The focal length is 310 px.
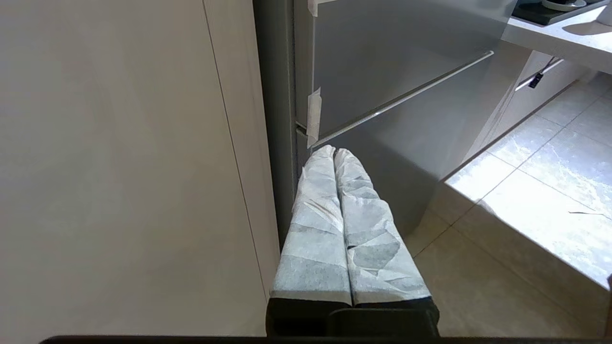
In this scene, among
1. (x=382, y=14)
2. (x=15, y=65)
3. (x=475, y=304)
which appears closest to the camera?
(x=15, y=65)

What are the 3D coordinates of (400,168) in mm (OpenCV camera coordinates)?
(251, -12, 823)

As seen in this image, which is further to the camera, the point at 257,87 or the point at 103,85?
the point at 257,87

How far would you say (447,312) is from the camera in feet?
3.562

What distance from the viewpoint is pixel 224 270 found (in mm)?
731

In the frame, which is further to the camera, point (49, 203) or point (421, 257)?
point (421, 257)

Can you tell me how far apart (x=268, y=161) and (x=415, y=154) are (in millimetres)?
429

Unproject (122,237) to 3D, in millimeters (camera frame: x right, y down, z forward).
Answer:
(-287, 102, 489)

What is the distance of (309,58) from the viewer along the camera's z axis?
0.416 metres

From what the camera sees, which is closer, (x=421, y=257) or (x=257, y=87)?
(x=257, y=87)

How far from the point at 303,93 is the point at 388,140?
28.5cm

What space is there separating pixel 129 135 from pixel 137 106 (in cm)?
4.2

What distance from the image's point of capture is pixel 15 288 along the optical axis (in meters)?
0.425

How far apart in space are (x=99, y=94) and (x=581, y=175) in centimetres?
209.9

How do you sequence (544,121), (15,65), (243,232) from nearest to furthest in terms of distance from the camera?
(15,65) → (243,232) → (544,121)

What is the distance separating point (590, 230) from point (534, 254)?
33.2cm

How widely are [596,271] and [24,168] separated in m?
1.728

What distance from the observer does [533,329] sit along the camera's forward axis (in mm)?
1047

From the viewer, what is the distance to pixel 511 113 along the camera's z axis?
161.5 centimetres

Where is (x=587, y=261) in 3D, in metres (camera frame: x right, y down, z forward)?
(1.134, 0.357, 1.241)

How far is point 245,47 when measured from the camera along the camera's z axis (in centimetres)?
43.8

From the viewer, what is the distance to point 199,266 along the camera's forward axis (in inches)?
25.99

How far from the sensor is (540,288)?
1153 millimetres
